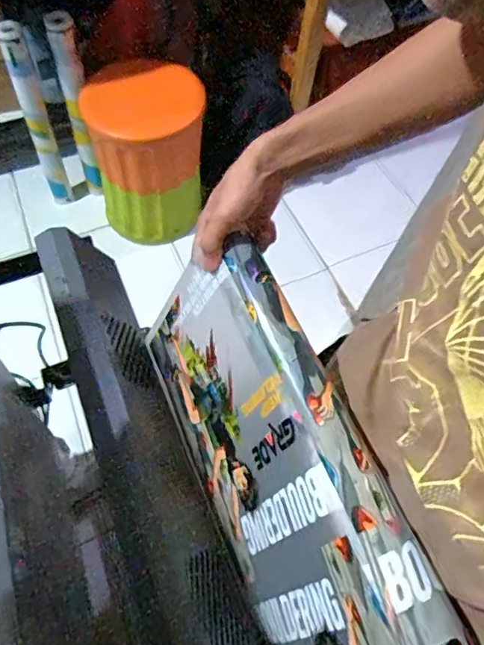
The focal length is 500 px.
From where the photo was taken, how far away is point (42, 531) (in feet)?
1.759

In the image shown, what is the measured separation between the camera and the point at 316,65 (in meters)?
1.214

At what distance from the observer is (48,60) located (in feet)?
3.649

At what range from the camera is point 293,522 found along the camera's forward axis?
1.535 ft

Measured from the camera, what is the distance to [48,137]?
1261 mm

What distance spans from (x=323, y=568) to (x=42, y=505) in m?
0.290

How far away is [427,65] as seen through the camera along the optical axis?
1.341 ft

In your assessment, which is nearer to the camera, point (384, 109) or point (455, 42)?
point (455, 42)

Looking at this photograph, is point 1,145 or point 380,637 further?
point 1,145

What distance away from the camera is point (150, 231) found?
54.74 inches

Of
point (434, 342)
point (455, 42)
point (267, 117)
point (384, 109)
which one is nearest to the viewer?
point (434, 342)

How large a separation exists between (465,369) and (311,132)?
0.269 meters

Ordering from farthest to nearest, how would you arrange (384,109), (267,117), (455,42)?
(267,117), (384,109), (455,42)

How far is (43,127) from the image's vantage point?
1.245 meters

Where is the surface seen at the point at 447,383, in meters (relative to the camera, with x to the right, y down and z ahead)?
(0.127, 0.035, 0.328)

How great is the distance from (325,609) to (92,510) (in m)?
0.257

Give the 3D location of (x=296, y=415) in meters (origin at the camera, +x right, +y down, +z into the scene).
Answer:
(0.045, 0.075, 0.446)

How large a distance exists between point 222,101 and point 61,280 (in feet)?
3.070

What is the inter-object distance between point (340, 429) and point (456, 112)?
0.295 meters

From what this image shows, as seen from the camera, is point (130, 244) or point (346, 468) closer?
point (346, 468)

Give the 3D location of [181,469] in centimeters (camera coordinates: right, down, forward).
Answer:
(-7.1, 16.5, 61.4)

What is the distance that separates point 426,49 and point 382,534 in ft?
1.276

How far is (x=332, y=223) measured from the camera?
1.479m
